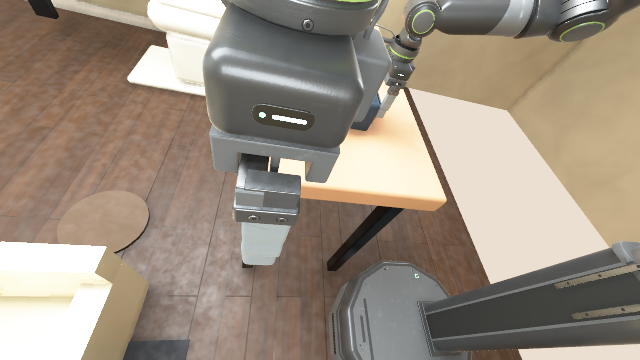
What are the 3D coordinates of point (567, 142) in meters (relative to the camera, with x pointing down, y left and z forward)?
(-0.342, -2.260, 2.234)

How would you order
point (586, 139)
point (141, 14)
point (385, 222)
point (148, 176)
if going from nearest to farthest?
point (385, 222) → point (148, 176) → point (141, 14) → point (586, 139)

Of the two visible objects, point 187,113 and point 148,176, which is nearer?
point 148,176

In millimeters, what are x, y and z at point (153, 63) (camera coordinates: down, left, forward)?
(-804, 1148, 1688)

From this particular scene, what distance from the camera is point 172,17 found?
131.4 centimetres

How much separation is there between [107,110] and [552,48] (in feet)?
11.764

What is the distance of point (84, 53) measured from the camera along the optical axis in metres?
1.644

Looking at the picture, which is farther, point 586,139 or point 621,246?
point 586,139

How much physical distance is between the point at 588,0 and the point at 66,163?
1.884 metres

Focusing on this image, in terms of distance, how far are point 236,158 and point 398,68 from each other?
1.813 feet

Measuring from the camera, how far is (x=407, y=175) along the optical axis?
2.044 feet

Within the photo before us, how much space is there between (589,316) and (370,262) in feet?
2.883

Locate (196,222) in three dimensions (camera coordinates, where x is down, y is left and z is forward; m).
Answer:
(0.207, 0.602, 1.193)

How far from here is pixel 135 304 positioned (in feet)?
2.934

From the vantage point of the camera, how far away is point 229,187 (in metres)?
1.348

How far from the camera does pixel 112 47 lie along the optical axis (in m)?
1.747

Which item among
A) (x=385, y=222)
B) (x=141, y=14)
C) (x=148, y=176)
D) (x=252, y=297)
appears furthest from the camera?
(x=141, y=14)

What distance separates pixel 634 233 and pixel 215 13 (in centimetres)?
315.9

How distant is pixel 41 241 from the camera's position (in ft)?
3.249

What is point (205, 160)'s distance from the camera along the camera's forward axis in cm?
140.7

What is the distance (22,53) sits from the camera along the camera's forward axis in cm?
151.0

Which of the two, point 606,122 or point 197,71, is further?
point 606,122
